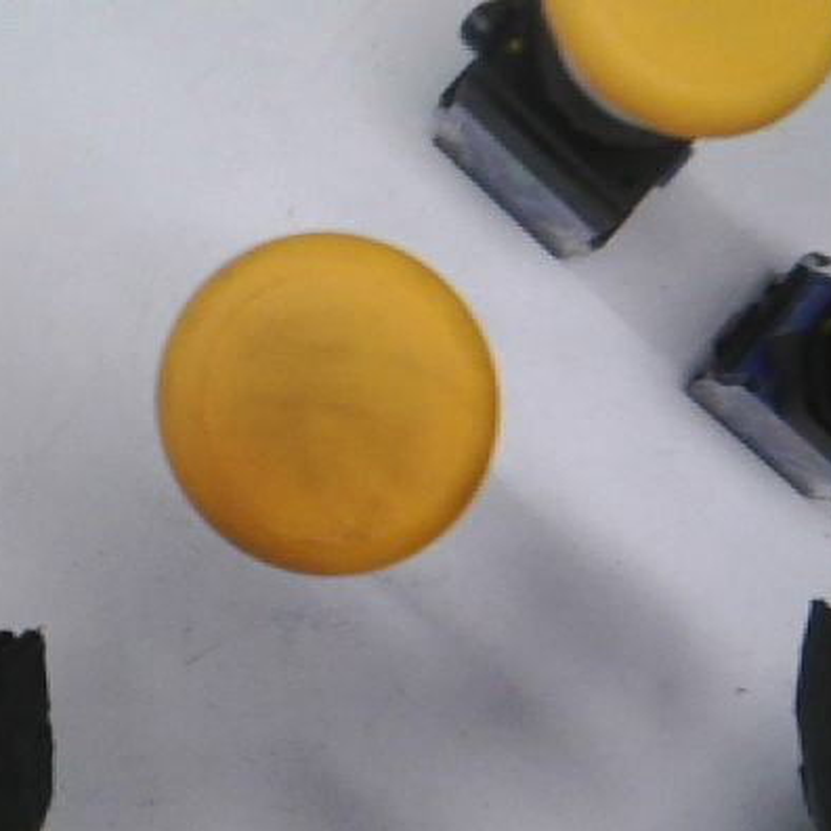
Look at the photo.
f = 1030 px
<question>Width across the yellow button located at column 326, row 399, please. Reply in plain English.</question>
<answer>Somewhere near 3.7 centimetres.</answer>
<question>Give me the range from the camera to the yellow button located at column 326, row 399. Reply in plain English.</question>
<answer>Approximately 11.1 centimetres.</answer>
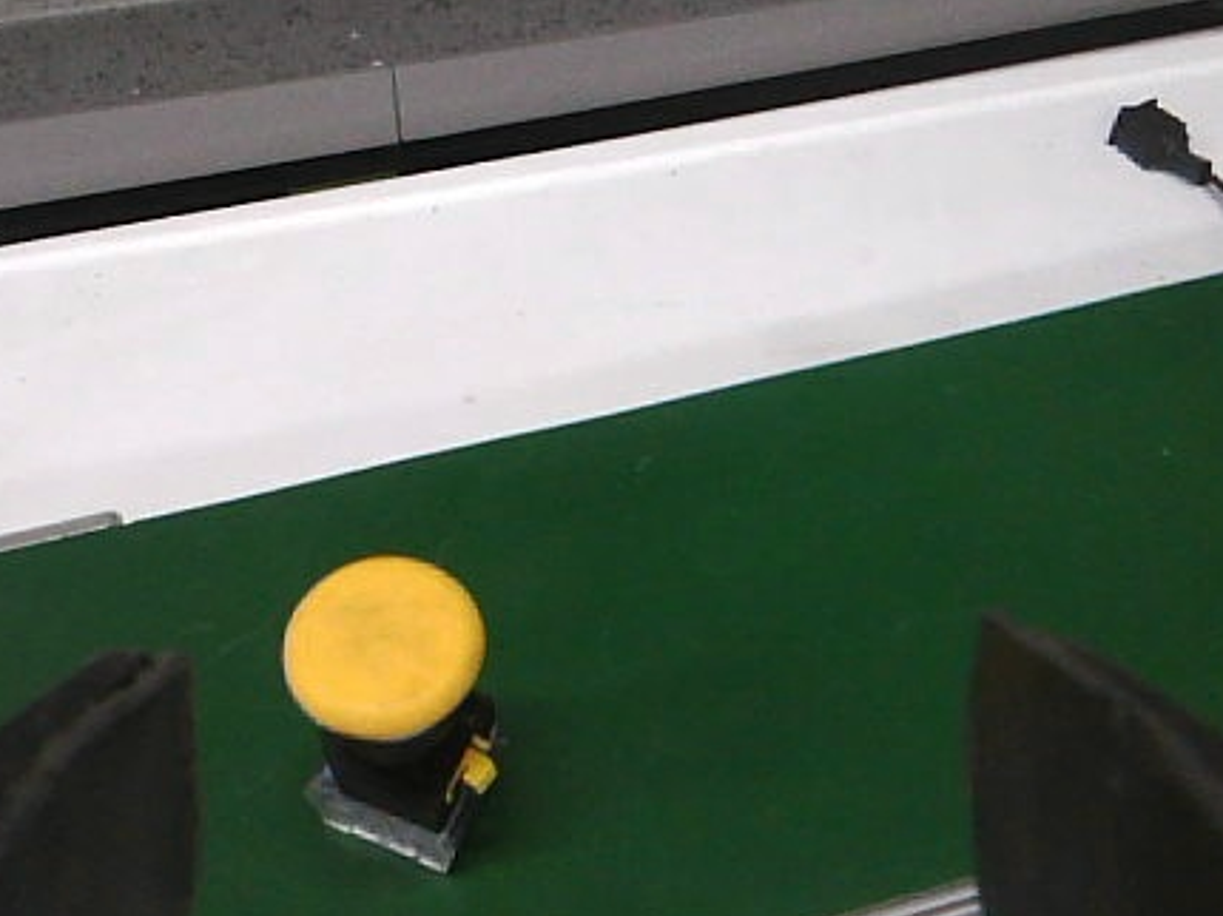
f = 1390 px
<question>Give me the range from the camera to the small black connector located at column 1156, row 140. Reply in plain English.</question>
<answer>Approximately 53.8 centimetres.</answer>
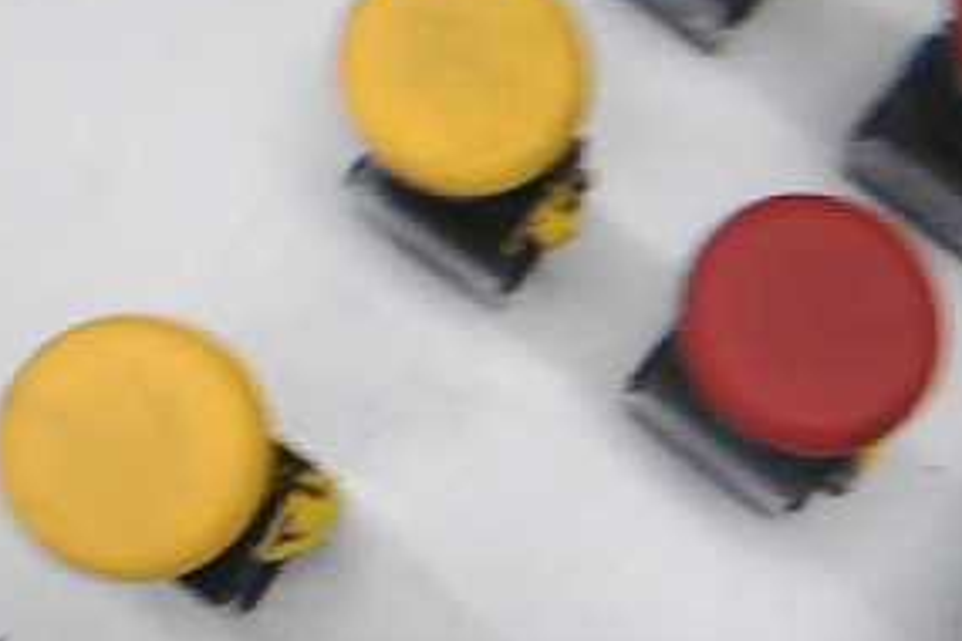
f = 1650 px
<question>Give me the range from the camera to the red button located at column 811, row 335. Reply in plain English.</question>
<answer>Approximately 23.2 centimetres.</answer>
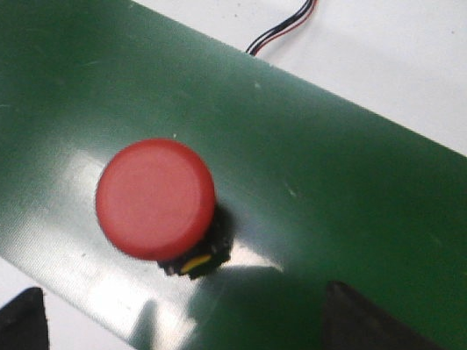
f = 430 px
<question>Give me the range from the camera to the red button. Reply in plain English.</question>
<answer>Approximately 12.4 centimetres.</answer>
